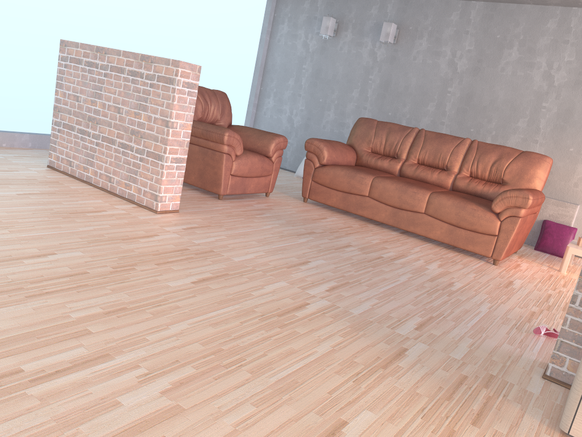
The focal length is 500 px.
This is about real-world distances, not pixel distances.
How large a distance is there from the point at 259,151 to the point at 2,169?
217cm

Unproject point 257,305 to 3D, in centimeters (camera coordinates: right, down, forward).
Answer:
(-15, 41, 235)

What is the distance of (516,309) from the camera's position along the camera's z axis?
3.10m

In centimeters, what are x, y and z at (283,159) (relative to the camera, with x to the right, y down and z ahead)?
(-10, -87, 735)

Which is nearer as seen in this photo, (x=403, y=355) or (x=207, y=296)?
(x=403, y=355)

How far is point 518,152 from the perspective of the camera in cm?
474

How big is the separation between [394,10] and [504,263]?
11.8 feet

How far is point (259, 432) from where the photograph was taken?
1462 mm

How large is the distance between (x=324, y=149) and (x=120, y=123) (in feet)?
6.60

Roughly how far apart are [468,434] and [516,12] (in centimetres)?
519

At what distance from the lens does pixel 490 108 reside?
5.71m

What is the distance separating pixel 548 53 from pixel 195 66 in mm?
3945

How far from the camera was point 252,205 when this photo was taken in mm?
4508

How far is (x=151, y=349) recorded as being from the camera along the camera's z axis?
178 cm

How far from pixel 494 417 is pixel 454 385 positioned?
20cm

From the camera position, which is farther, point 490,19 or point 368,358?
point 490,19

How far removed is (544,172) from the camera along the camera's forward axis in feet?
15.0

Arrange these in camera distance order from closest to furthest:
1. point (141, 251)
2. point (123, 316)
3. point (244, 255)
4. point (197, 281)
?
point (123, 316), point (197, 281), point (141, 251), point (244, 255)

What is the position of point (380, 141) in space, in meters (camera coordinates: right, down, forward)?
(0.96, -0.82, 5.38)

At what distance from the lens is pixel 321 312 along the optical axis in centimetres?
243

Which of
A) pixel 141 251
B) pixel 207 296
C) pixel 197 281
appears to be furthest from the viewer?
pixel 141 251

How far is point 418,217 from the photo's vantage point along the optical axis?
4.47 m

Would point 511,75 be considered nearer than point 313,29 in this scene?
Yes
